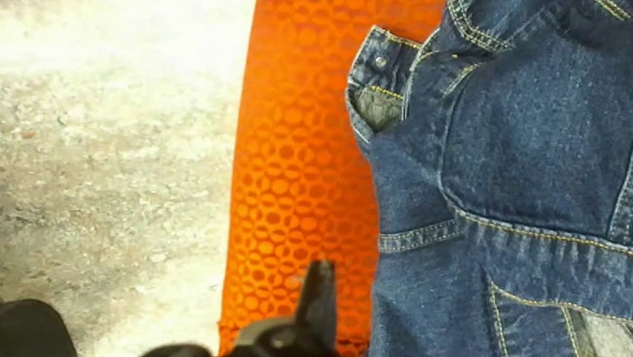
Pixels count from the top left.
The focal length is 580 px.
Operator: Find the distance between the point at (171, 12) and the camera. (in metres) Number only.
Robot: 1.076
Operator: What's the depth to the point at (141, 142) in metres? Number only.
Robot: 1.168
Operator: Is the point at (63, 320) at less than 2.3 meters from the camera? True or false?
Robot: True.
